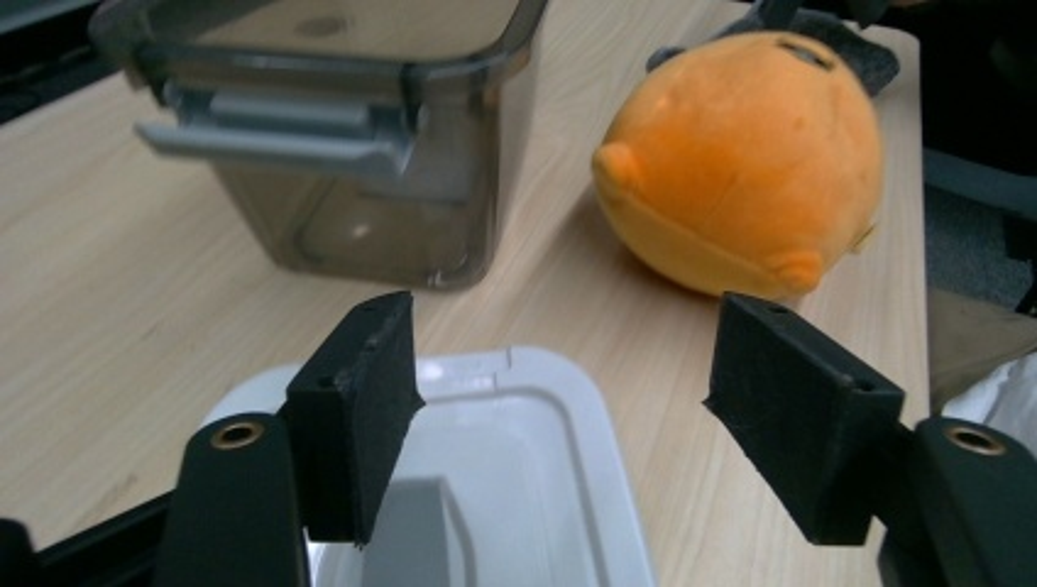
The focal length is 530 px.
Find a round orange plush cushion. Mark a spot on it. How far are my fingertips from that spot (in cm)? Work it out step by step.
Where the fingertips would meet: pixel (563, 328), depth ≈ 11.4 cm
Round orange plush cushion: pixel (739, 152), depth ≈ 21.3 cm
Forward = object depth − fingertip depth = 21.3 − 11.4 = 9.9 cm
Right of the fingertips ≈ 8.0 cm
Down from the fingertips ≈ -6.4 cm
Distance = √(forward² + right² + down²) = √(9.9² + 8.0² + (-6.4)²) = 14.2 cm
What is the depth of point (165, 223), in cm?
31.2
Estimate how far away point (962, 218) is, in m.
1.341
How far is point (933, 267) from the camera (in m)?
1.230
